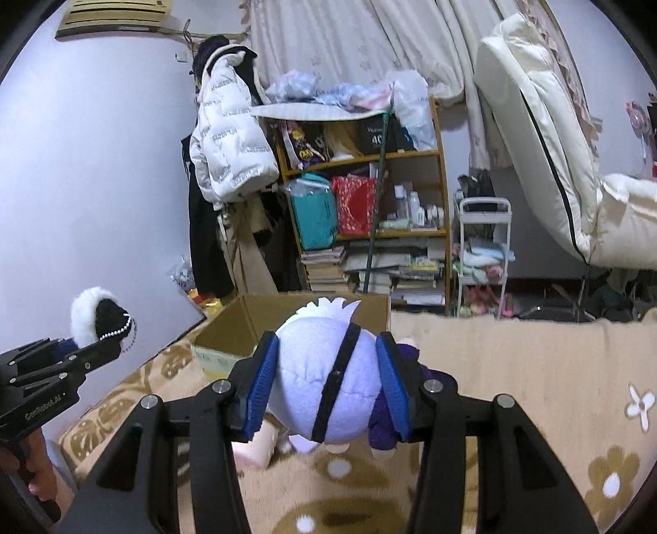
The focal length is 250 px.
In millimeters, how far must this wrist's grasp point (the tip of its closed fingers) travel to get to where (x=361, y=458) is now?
208

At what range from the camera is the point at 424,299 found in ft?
3.529

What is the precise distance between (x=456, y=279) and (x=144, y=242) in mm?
1516

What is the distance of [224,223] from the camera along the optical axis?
42.31 inches

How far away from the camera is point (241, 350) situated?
1.307 feet

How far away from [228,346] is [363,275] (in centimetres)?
85.0

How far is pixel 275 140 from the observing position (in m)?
0.983

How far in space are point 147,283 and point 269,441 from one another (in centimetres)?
117.2

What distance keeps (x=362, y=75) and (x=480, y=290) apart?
1237 mm

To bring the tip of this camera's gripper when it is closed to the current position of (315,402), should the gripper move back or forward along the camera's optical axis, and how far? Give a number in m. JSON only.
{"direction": "back", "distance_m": 0.038}

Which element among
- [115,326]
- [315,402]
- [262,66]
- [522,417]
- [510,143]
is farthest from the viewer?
[262,66]

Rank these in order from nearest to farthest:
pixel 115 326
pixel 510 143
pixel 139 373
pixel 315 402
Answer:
pixel 315 402
pixel 115 326
pixel 139 373
pixel 510 143

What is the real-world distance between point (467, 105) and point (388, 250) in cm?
77.8

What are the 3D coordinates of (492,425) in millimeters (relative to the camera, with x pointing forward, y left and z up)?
(54, -50, -46)

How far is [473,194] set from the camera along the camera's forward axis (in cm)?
71.9

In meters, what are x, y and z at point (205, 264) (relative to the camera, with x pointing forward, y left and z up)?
(1.090, 0.569, 0.038)

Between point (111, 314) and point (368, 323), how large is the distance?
1.042ft

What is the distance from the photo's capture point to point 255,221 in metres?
1.163

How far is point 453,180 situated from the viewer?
1057 mm

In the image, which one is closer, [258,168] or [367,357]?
[367,357]

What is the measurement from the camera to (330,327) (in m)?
0.110

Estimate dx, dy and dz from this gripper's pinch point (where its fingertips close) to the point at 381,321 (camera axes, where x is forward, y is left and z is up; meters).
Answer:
(0.223, -0.076, -0.033)

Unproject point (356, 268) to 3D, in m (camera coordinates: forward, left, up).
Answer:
(1.140, -0.132, 0.018)

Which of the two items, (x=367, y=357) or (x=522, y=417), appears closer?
(x=522, y=417)

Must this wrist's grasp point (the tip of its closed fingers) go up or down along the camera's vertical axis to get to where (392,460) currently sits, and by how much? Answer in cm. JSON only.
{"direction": "down", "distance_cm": 17.5}

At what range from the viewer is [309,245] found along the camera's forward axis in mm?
1138

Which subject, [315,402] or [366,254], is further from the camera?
[366,254]
